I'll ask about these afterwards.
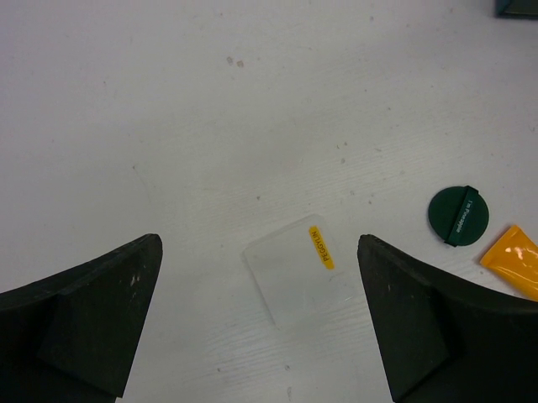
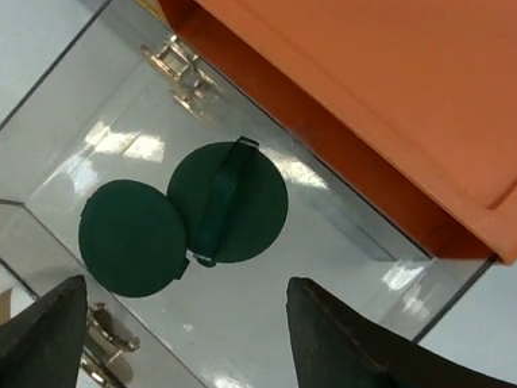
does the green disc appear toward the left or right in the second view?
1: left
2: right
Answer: 1
